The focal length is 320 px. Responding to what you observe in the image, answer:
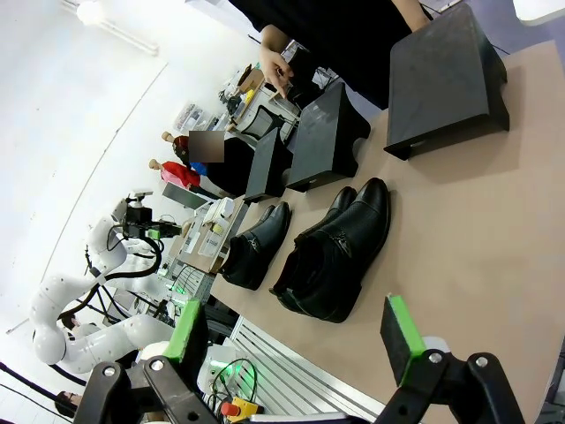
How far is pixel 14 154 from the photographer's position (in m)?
3.60

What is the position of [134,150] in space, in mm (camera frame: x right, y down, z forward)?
(-2343, -1057, 4597)

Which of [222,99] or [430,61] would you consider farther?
[222,99]

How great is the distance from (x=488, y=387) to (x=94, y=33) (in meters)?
6.01

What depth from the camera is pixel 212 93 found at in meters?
5.14

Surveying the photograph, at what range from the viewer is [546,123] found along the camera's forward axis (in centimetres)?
31.1

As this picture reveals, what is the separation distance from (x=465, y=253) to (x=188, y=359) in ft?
1.20

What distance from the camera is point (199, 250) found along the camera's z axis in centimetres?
242.8

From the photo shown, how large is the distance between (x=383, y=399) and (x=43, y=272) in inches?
204.98

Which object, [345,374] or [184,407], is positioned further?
[345,374]

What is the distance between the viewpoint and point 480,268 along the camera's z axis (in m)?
0.33

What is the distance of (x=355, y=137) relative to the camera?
730 mm

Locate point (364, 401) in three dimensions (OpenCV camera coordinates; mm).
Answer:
(159, 360, 541)

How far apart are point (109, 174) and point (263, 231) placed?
14.637 ft

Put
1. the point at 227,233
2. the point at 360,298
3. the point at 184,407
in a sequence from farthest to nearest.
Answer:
the point at 227,233 → the point at 360,298 → the point at 184,407

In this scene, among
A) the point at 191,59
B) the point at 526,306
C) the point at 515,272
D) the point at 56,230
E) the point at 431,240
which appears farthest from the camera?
the point at 191,59

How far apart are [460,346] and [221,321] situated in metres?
2.18

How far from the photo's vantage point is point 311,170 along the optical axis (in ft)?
2.52

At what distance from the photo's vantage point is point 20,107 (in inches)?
141.09

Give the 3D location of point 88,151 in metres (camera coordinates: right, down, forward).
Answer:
(-3.006, -1.022, 4.234)

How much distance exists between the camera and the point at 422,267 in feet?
1.36

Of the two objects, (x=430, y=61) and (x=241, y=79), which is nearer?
(x=430, y=61)

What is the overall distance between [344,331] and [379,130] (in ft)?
1.54
